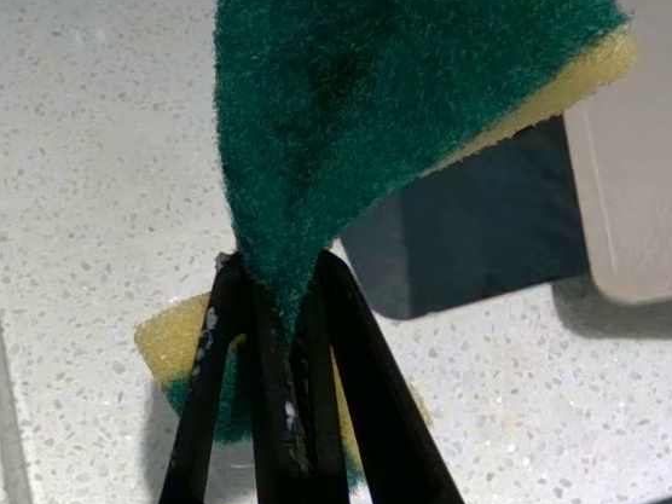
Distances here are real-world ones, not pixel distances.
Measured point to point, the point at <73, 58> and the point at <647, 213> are 28.4 cm apart.
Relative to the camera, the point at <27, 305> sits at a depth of 32.4 cm.
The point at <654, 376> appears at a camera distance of 34.6 cm.
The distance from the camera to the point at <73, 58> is 40.5 cm.
